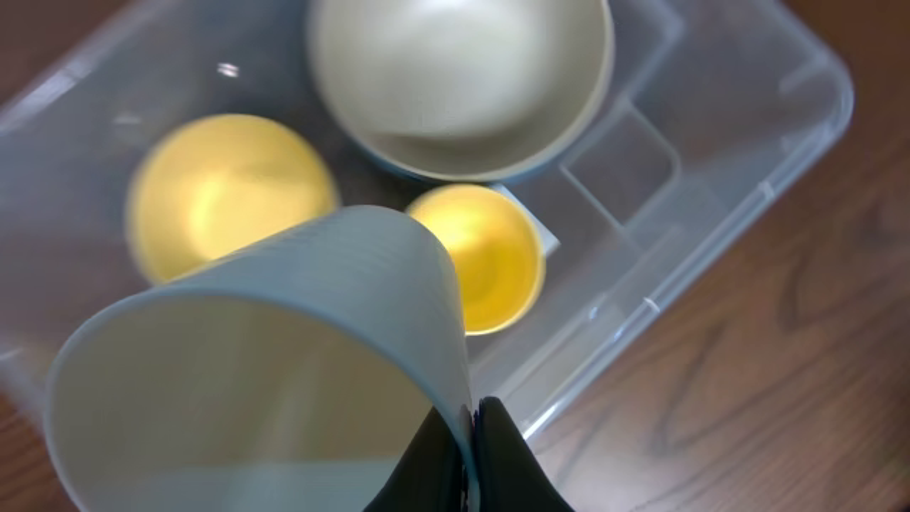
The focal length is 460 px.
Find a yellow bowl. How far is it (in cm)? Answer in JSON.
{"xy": [478, 222], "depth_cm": 27.3}
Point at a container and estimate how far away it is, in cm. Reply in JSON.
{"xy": [728, 107], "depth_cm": 36.6}
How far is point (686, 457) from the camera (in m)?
0.340
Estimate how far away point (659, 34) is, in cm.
37.0
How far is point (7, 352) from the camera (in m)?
0.331
